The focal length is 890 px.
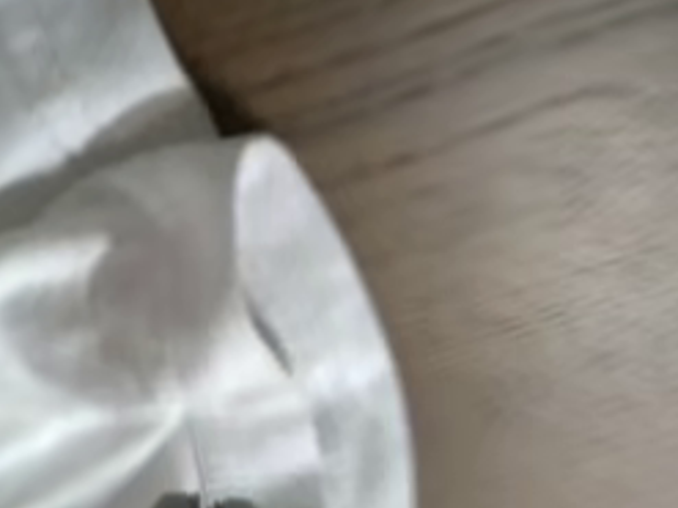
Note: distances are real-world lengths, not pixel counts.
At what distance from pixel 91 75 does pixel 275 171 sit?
3.0cm

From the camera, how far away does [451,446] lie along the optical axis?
17.5cm

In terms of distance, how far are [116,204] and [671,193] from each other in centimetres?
9.0

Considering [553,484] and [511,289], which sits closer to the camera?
[511,289]

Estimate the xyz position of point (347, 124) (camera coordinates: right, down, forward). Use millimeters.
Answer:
(1, -19, 133)

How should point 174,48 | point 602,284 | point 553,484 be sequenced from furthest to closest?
point 553,484, point 602,284, point 174,48

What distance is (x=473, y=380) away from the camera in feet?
0.549

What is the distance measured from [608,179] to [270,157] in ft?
0.184

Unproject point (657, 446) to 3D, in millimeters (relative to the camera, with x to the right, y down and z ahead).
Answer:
(61, 37, 188)

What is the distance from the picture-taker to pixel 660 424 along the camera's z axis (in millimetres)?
184

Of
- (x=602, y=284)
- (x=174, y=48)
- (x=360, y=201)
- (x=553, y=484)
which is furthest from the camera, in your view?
(x=553, y=484)

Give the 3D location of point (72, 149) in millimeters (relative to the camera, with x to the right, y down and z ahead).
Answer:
(-38, -15, 123)

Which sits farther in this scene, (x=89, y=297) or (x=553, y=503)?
(x=553, y=503)

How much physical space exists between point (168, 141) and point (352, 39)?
3.0cm

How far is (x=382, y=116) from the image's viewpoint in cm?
13.4

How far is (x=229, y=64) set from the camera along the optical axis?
0.124 metres

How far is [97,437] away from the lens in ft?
0.488

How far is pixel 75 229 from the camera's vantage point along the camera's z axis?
12.6 centimetres

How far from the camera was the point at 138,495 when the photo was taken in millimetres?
157

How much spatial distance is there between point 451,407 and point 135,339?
0.206 ft

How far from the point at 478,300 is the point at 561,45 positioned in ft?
0.149

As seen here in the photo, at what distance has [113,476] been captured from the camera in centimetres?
15.3

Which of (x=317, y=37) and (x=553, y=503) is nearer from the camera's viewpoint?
(x=317, y=37)
